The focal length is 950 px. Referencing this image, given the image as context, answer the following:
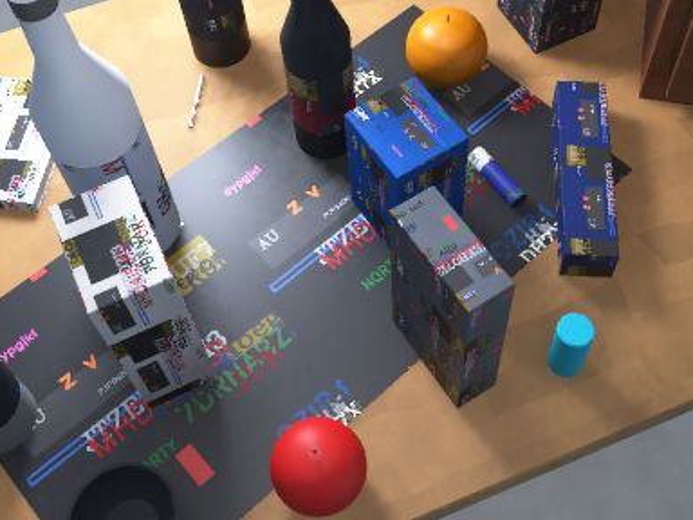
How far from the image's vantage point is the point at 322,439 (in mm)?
697

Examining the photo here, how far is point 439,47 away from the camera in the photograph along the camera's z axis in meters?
0.873

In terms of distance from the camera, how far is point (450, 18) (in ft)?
2.883

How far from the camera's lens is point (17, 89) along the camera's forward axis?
0.940 metres

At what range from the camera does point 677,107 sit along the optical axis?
2.970ft

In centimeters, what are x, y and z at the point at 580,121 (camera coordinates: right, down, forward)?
(21.4, -12.6, 85.6)

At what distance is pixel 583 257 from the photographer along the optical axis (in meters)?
0.793

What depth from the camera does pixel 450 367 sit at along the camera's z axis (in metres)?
0.724

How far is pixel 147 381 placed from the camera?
2.445 ft

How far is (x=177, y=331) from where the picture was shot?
70.3 cm
